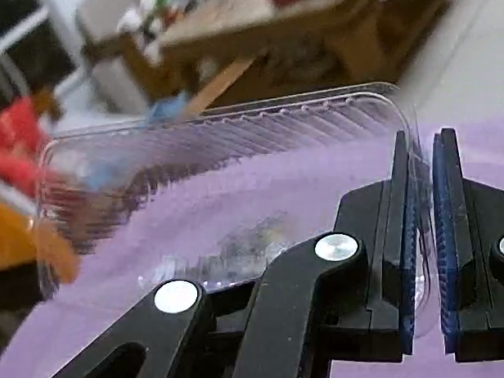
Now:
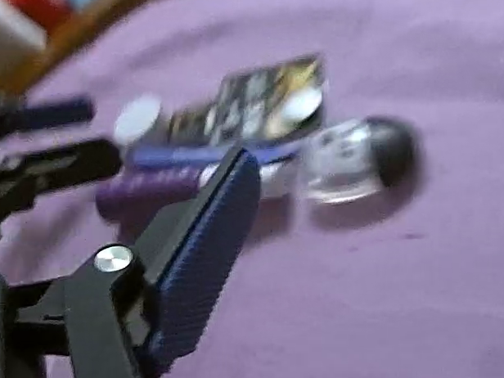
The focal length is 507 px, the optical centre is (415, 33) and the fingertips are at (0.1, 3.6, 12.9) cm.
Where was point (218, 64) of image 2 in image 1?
[216, 229]
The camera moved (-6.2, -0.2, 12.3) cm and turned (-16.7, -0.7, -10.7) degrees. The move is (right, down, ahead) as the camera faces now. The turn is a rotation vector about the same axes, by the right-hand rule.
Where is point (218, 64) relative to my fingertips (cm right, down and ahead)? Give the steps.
In image 1: (216, 229)
Lens distortion: too large to triangulate
Depth: about 31.9 cm
Right of the camera: about -13.1 cm
Down from the camera: about 2.1 cm
From the fingertips = (right, down, depth) - fingertips = (-13.1, 2.1, 31.9) - (0.1, 3.6, 12.9) = (-13.2, -1.5, 19.0) cm
Between the fingers? no
